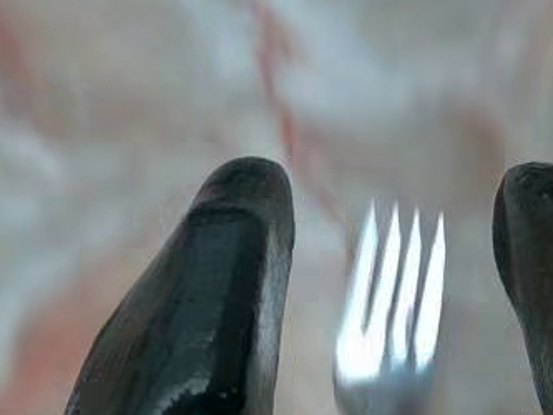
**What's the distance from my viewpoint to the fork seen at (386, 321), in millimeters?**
161 mm.

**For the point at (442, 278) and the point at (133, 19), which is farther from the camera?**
The point at (133, 19).

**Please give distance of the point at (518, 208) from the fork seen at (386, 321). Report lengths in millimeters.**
75 mm.

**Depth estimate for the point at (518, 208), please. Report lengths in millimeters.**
91 mm.

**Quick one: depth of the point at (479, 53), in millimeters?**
248 mm.

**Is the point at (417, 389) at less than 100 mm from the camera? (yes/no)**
No.

